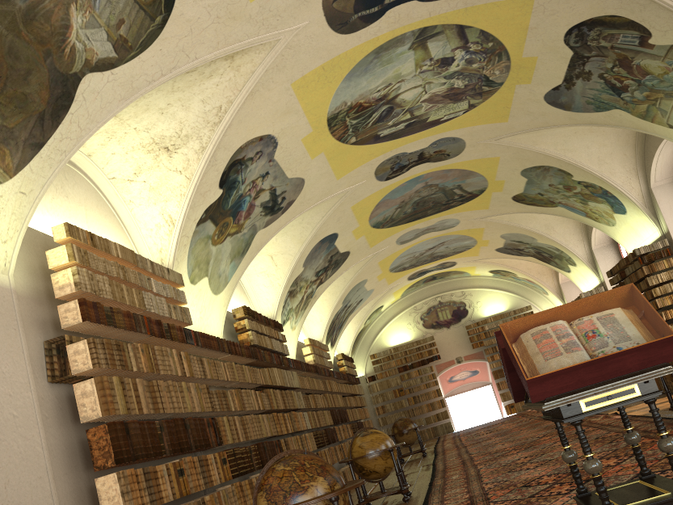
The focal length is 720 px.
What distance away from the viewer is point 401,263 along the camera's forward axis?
29.8m

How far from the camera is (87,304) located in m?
8.50

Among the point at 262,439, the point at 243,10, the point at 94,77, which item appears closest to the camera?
the point at 94,77

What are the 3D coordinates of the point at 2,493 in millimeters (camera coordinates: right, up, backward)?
(-3152, -2268, -6643)

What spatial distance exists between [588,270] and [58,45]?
2345 cm

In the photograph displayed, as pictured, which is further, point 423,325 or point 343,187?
point 423,325

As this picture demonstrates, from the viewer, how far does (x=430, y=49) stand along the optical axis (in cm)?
1308

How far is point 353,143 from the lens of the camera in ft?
52.0

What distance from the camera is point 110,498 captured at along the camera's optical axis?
25.7ft

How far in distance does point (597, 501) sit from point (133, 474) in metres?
5.01

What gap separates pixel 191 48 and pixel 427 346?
28.2m

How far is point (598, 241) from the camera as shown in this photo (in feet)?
87.4

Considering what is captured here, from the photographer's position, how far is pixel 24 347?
7.82 meters

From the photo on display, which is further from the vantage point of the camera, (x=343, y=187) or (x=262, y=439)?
(x=343, y=187)

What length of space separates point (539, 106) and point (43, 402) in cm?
1223

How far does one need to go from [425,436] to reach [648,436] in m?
24.1

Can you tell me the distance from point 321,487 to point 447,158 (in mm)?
13812

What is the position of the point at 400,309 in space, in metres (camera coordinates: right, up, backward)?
(3.33, -3.00, -37.42)

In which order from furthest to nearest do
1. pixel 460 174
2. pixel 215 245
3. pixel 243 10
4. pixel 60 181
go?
pixel 460 174, pixel 215 245, pixel 60 181, pixel 243 10

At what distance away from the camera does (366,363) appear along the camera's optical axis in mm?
37056

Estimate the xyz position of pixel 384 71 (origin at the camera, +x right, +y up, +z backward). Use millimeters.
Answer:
(878, 3335, -13334)

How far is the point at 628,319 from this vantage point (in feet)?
20.0
